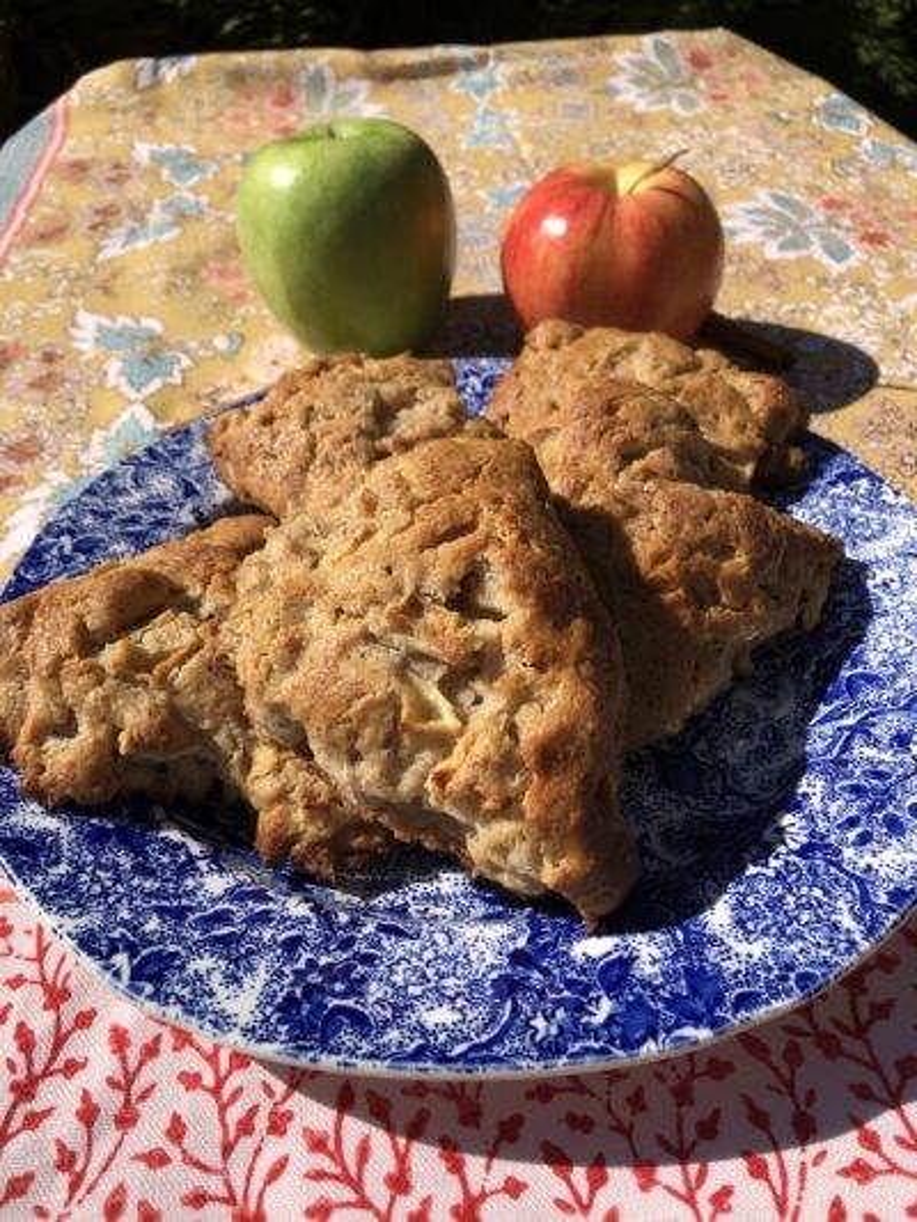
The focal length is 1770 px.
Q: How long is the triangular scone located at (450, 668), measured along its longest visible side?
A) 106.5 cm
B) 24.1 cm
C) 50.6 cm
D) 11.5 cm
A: D)
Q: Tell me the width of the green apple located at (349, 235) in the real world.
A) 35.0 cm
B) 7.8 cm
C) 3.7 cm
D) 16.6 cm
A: B)
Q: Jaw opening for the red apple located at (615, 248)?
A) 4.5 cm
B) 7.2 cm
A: B)
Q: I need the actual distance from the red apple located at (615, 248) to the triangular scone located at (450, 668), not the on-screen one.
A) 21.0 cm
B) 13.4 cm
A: A)
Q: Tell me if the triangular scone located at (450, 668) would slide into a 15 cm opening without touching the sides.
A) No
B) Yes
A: B)
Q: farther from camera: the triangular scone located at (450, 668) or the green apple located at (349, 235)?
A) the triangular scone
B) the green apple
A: B)
